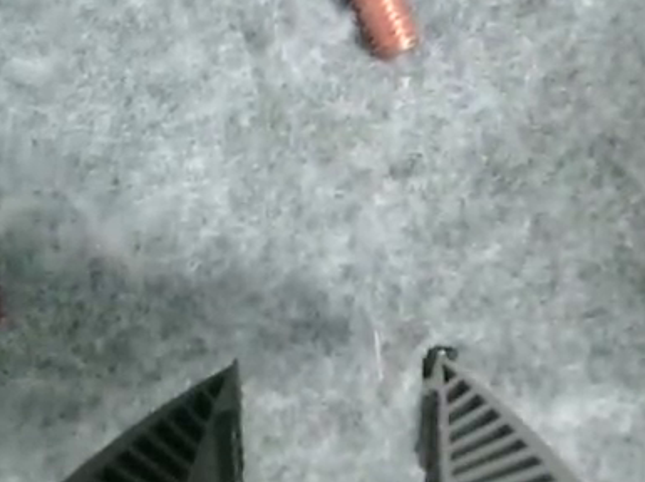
Point (294, 181) closer than 28 centimeters to the lens?
Yes
Point (498, 424) closer than 20 centimeters to the lens?
Yes
Point (295, 253) closer than 20 centimeters to the lens?
Yes
Point (580, 246) closer than 9 centimeters to the lens?
No
Point (201, 357) closer than 33 centimeters to the lens?
Yes
Point (195, 169) closer than 7 centimeters to the lens?
No
